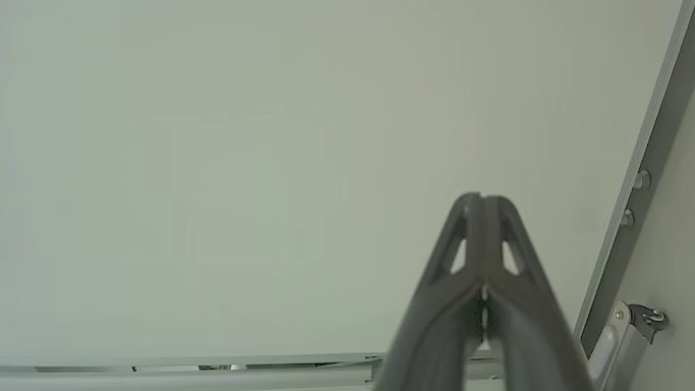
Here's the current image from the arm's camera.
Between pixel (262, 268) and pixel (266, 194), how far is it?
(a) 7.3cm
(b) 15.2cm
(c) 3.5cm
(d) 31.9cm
b
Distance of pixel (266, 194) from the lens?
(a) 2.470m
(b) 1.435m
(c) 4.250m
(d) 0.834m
d
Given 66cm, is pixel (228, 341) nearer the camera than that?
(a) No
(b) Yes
a
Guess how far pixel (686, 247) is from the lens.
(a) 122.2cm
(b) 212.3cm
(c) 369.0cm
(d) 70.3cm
d
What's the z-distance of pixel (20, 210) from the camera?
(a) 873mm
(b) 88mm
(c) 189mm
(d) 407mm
a
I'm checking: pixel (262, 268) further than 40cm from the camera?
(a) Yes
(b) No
a
